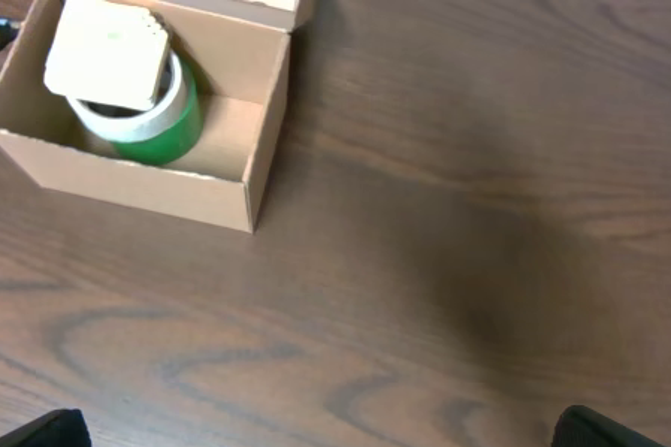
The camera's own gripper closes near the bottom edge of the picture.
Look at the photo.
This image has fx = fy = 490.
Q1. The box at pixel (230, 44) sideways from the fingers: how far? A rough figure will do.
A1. 7 centimetres to the left

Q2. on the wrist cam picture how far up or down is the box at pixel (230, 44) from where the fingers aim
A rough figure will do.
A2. 7 centimetres up

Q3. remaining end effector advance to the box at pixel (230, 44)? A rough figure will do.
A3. 36 centimetres

